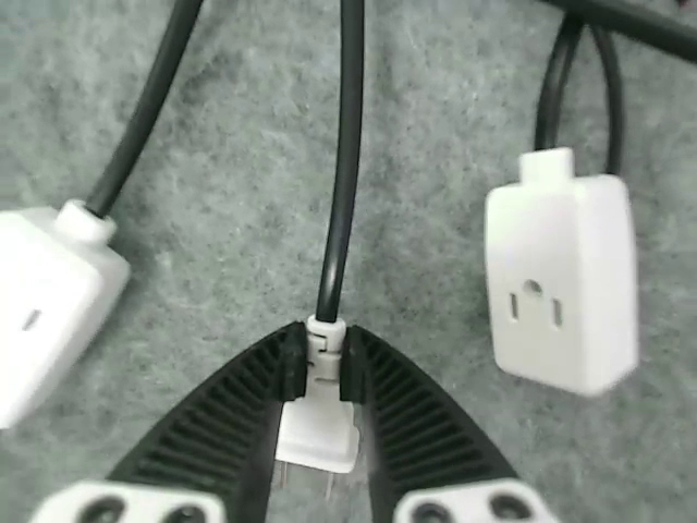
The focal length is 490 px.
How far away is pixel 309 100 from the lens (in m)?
0.132

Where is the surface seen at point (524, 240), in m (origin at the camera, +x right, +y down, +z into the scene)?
(0.046, -0.004, 0.125)

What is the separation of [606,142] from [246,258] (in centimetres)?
10.6

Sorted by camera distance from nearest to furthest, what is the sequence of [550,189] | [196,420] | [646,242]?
[196,420] → [550,189] → [646,242]

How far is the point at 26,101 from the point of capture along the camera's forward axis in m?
0.130

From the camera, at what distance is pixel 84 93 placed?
12.9 centimetres

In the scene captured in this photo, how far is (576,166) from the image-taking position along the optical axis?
13.9 cm

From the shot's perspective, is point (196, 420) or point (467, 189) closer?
point (196, 420)

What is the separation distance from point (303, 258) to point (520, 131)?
0.224 feet

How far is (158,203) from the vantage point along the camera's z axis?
13.8 centimetres

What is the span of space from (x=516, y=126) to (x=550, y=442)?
98 mm

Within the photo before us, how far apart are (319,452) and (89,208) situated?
0.291ft

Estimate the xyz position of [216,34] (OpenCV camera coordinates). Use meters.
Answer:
(-0.033, -0.058, 0.128)

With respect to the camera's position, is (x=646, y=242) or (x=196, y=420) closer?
(x=196, y=420)

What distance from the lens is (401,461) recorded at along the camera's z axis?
0.086 m

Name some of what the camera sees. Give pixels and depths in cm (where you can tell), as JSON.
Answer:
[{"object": "outlet socket", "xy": [561, 286], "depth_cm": 12.1}, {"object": "black cord", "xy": [345, 165]}]

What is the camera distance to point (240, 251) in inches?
5.57

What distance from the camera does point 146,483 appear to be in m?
0.077
